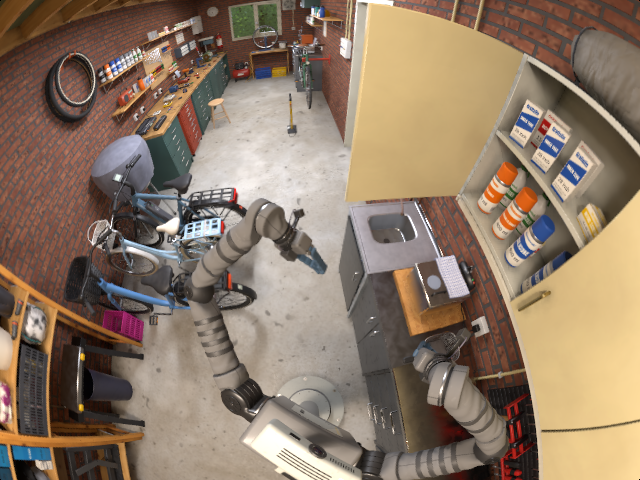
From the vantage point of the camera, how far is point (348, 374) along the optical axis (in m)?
1.714

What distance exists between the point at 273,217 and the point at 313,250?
145 mm

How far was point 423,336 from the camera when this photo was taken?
1041 millimetres

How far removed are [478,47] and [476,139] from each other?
0.271 meters

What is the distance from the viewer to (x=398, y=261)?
1.279 metres

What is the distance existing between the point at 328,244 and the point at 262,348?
1.175 meters

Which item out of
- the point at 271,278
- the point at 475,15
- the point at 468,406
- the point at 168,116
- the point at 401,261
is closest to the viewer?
the point at 468,406

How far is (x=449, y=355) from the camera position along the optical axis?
426mm

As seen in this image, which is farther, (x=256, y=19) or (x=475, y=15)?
(x=256, y=19)

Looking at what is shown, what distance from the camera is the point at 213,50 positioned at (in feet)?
13.642

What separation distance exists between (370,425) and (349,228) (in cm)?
154.2

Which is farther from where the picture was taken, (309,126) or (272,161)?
(309,126)

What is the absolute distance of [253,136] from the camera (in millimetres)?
3499

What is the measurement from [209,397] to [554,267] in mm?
2251

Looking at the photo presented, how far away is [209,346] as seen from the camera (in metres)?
0.608

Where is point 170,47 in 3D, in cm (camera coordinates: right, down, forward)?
(-273.4, -352.0, 278.4)

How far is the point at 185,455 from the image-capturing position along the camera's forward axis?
1.204m

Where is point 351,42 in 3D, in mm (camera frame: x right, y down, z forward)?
(370, -2320, 2145)

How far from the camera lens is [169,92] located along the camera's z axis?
2967 mm

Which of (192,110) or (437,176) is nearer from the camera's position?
(437,176)

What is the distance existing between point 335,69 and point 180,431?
4875mm

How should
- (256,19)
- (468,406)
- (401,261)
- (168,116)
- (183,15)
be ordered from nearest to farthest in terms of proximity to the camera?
(468,406), (401,261), (168,116), (183,15), (256,19)

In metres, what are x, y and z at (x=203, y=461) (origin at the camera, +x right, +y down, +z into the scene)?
(-0.952, 1.810, 1.202)
